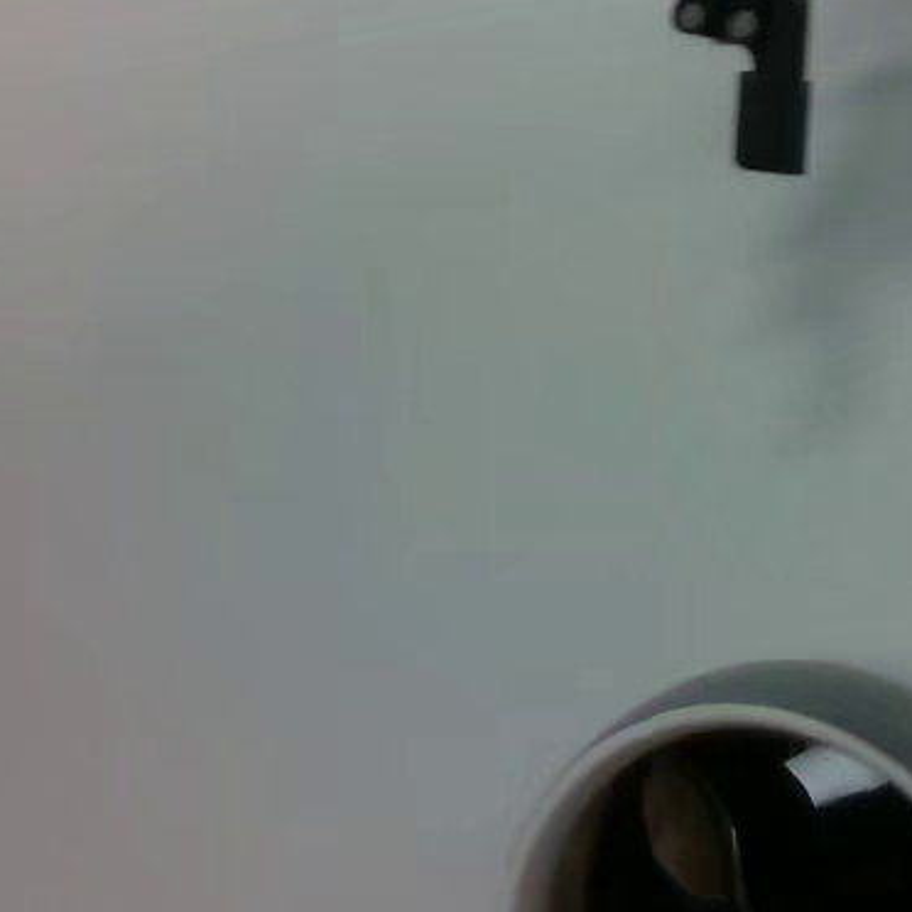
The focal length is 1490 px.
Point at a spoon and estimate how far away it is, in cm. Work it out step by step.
Pixel: (695, 839)
Endpoints: (674, 880), (739, 858)
Size in the image = √((739 - 674)² + (880 - 858)²) = 69 px
True size ≈ 1.2 cm
Distance = focal length · true size / size in the image = 1490 · 1.2 / 69 = 25.9 cm
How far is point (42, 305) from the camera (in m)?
0.359
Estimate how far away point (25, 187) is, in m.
0.367
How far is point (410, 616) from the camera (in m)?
0.312
